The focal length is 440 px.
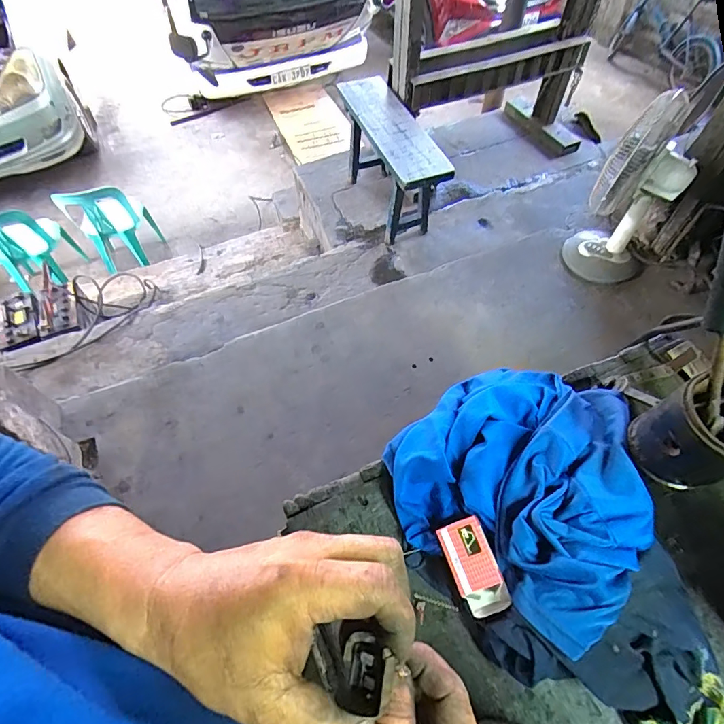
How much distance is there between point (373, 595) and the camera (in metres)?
0.214

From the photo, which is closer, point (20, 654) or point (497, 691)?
point (20, 654)

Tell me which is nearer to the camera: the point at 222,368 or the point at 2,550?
the point at 2,550

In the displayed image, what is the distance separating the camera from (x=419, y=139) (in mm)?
1939

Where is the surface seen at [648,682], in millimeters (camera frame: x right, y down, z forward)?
(242, 270, 373)

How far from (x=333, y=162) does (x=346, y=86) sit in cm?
41.7

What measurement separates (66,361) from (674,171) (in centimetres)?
239.1

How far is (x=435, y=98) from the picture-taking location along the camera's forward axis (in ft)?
7.059

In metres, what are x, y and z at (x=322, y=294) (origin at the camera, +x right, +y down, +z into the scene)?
(-0.184, -0.318, 2.053)

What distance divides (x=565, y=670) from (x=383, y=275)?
5.999 ft

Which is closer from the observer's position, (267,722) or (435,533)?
(267,722)

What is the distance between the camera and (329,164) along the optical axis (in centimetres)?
248.7

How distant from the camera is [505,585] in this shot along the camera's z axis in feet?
1.382

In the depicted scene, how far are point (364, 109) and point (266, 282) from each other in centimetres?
92.9

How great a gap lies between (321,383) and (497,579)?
3.830ft

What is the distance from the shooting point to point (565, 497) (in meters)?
0.427

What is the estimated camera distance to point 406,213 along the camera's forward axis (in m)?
2.293

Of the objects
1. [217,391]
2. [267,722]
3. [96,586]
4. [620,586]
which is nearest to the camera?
[267,722]

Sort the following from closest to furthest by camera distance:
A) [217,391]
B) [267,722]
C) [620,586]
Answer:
1. [267,722]
2. [620,586]
3. [217,391]

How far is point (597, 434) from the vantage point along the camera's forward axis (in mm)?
468

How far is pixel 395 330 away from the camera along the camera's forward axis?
64.49 inches

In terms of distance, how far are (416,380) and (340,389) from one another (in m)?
0.264

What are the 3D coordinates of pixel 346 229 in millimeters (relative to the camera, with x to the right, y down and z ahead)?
(-82, -692, 2293)
